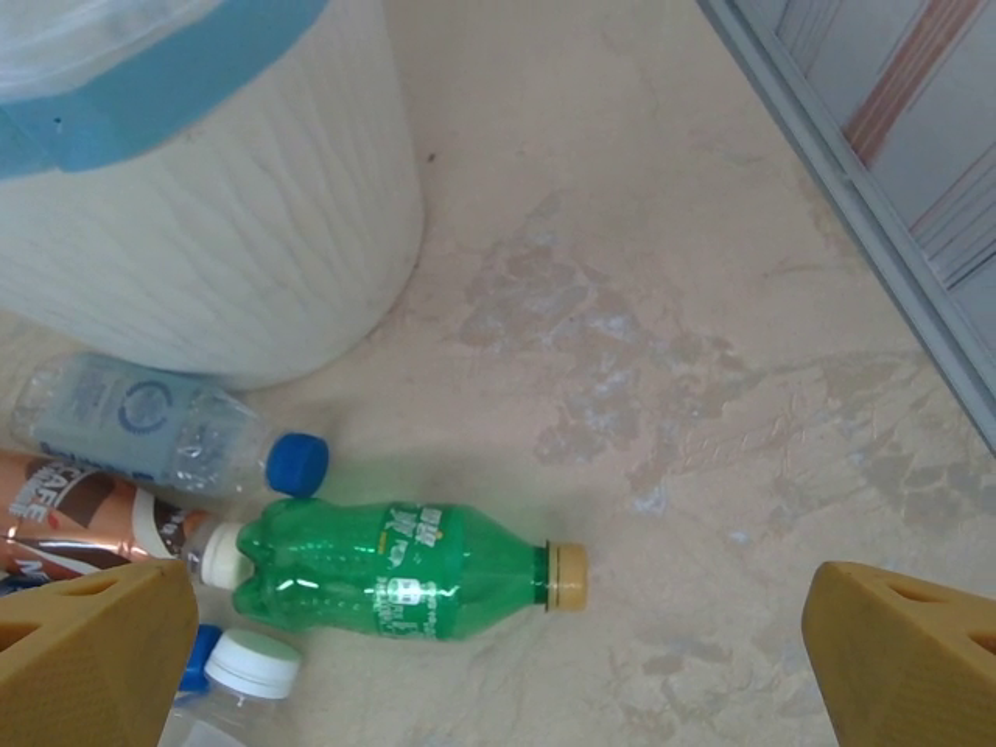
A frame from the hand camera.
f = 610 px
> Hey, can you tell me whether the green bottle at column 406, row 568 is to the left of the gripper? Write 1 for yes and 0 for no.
1
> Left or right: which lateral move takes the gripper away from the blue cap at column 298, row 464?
right
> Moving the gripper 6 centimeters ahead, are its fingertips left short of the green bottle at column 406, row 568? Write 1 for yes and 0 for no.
1
